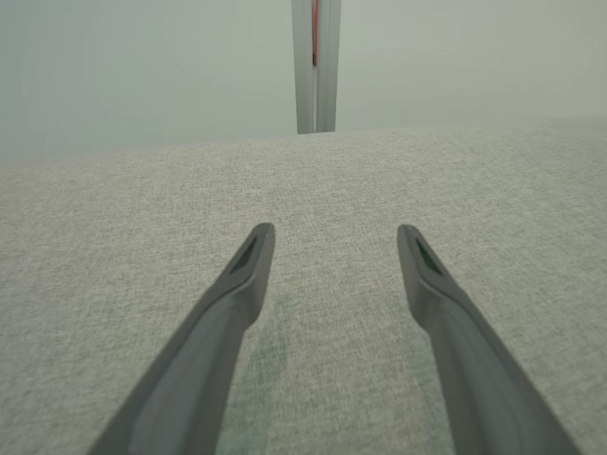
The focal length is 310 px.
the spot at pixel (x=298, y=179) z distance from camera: 8 inches.
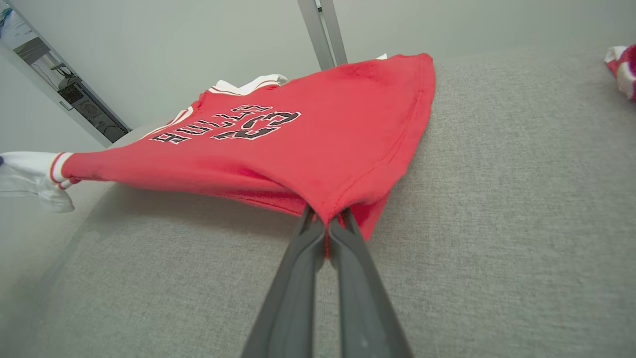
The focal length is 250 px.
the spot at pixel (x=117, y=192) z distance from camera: 13 inches.
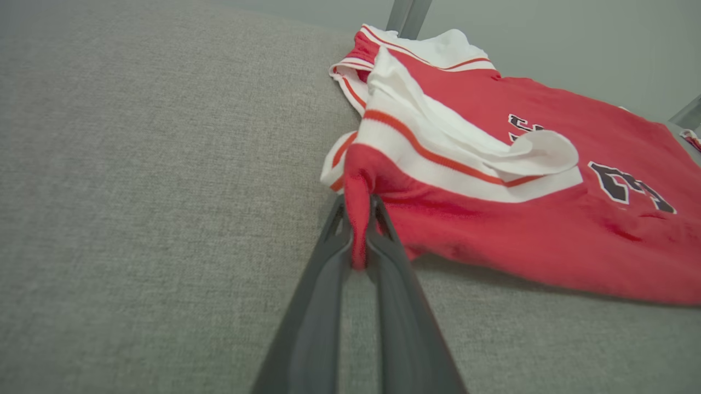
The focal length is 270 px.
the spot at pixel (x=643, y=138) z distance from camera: 11 inches.
